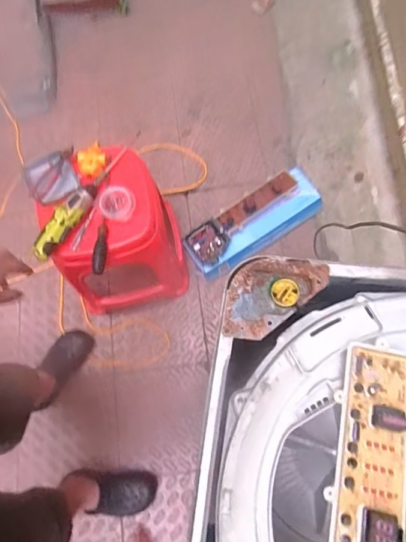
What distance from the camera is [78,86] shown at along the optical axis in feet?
5.328

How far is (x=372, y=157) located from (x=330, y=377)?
4.101 feet

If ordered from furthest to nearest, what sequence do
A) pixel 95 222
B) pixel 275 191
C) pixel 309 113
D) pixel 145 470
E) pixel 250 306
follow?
pixel 309 113, pixel 275 191, pixel 145 470, pixel 95 222, pixel 250 306

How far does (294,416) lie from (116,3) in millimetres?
1926

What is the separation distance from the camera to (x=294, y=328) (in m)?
0.504

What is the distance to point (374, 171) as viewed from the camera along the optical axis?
1490 millimetres

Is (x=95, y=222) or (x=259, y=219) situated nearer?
(x=95, y=222)

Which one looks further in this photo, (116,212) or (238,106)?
(238,106)

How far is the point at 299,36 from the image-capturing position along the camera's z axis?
1813 mm

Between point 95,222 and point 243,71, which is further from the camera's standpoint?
point 243,71

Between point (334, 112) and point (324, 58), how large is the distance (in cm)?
27.7

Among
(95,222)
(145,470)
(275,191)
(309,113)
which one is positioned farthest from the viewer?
(309,113)

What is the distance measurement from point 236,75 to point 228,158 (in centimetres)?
40.4

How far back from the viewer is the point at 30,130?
1.669 meters

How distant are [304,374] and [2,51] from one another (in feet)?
6.101

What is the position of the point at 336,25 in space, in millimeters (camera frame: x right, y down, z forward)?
(586, -1081, 1709)

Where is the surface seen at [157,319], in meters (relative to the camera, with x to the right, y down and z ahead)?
(-0.157, 0.166, 1.391)

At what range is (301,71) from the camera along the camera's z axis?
1.650 m

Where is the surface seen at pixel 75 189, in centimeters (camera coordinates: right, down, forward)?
(-30.3, -19.4, 93.9)

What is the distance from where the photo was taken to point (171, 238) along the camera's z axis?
131.0cm

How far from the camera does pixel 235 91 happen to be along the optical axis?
165.3 cm

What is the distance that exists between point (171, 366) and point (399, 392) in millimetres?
965

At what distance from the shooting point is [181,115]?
1.626 metres
